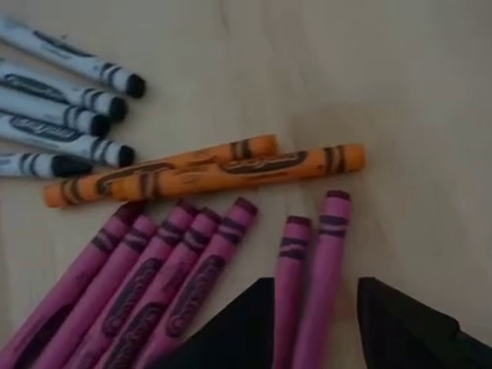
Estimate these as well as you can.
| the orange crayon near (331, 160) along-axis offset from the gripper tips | 3.7 centimeters |
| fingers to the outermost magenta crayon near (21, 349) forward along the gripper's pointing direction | 1.2 centimeters |
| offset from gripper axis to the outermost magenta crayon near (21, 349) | 9.7 centimeters left, then 2.7 centimeters down |
